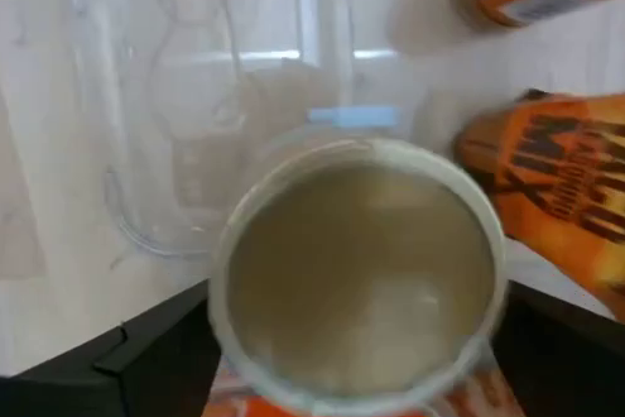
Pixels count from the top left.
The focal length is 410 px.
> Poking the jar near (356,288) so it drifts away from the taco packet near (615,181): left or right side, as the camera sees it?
right
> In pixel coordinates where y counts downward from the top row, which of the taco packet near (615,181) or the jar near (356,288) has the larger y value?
the jar
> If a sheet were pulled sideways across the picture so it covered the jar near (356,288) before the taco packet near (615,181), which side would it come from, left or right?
left
